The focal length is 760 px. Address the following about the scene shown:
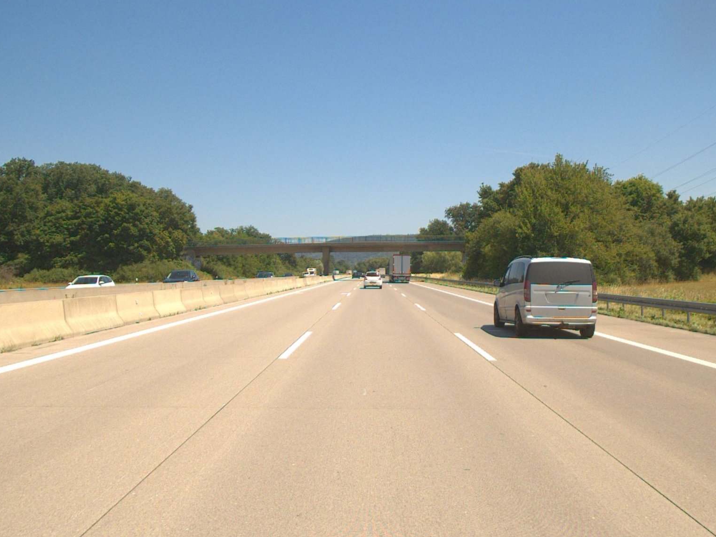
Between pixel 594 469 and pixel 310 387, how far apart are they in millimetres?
4957

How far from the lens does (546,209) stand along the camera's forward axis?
236ft

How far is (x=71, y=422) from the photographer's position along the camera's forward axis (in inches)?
301

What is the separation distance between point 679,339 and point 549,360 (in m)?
6.04

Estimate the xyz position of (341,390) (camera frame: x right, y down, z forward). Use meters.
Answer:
(-0.22, 1.51, 9.88)

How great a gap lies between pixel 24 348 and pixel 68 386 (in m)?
5.21

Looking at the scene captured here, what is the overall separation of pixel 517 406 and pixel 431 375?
2.63 meters

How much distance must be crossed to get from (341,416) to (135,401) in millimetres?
2548

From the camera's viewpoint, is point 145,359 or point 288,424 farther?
point 145,359

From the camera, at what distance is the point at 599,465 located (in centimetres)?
604

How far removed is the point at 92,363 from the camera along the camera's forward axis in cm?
1266

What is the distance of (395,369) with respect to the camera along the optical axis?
11963 millimetres

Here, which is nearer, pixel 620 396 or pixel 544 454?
pixel 544 454

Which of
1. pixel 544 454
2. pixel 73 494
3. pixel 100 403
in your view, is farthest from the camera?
pixel 100 403

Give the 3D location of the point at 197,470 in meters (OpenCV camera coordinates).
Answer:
(-1.20, 1.45, 5.81)

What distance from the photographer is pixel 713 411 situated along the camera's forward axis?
27.5 feet

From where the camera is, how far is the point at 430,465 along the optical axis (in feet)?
19.7

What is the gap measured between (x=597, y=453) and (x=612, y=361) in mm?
7246

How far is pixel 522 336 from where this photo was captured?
18214 mm

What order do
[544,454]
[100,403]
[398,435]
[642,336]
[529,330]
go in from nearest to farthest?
1. [544,454]
2. [398,435]
3. [100,403]
4. [529,330]
5. [642,336]

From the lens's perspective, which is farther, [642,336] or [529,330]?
[642,336]

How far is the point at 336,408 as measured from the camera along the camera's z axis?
856 centimetres

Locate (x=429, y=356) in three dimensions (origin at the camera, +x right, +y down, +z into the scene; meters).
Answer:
(1.30, 1.53, 13.78)
